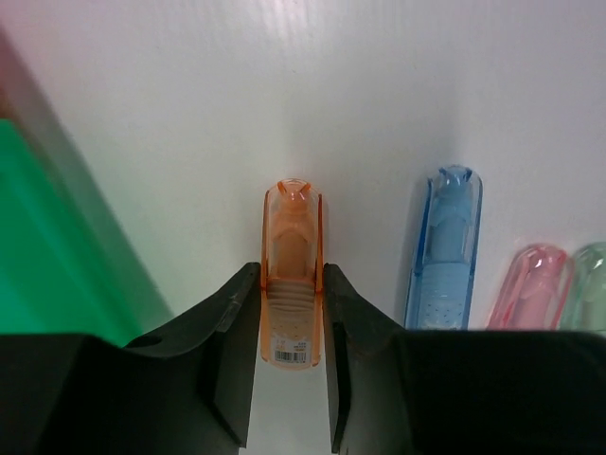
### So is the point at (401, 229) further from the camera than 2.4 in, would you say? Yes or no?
yes

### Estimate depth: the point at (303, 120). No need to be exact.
5 in

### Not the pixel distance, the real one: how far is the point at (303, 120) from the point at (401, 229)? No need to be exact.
2 in

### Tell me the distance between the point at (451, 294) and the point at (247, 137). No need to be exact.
4 in

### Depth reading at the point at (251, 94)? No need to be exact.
5 in

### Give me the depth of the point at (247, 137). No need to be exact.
6 in

